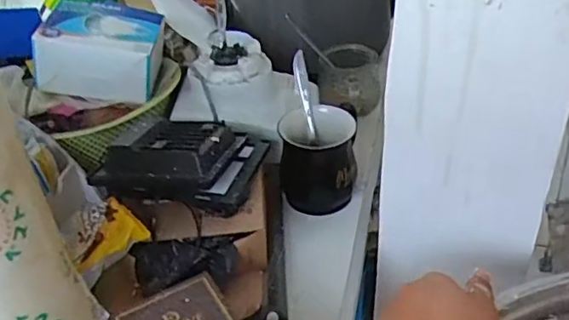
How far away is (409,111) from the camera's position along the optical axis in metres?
0.552

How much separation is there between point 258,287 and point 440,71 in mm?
258

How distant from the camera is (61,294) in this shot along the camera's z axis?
0.420 m

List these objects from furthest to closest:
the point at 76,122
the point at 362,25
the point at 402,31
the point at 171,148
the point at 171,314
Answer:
the point at 362,25 → the point at 76,122 → the point at 171,148 → the point at 402,31 → the point at 171,314

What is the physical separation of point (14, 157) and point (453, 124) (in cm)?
37.6

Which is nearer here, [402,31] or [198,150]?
[402,31]

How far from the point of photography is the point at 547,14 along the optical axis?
0.443 meters

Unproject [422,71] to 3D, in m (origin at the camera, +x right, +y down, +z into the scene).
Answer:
(0.122, -0.079, 0.518)

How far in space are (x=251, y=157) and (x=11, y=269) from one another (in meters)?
0.293

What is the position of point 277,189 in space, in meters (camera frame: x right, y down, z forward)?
(-0.008, 0.032, 0.644)

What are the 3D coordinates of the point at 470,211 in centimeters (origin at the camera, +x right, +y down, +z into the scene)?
(18.7, 5.2, 58.6)

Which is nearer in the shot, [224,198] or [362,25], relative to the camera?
[224,198]

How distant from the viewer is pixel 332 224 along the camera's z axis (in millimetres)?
647

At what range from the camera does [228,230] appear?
539mm

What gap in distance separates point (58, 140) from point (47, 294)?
259mm

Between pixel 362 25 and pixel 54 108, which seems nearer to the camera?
pixel 54 108

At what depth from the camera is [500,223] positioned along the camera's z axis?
0.579 metres

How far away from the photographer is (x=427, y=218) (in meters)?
0.602

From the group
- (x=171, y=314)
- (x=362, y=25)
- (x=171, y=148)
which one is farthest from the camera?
(x=362, y=25)

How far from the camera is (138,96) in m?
0.666

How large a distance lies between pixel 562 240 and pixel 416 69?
30.58 inches

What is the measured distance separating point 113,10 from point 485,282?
1.677 feet

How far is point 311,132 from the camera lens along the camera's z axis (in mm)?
646
